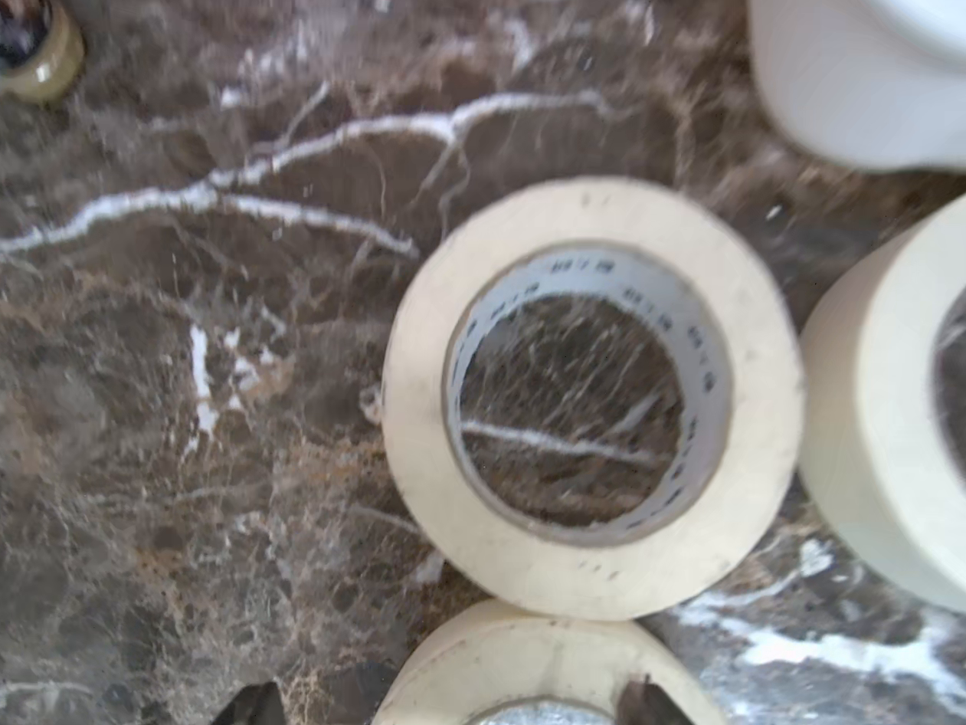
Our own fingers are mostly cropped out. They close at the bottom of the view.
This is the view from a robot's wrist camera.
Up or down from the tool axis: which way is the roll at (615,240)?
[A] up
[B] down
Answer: A
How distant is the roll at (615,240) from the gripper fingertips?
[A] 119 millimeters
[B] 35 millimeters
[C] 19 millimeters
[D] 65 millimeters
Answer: A
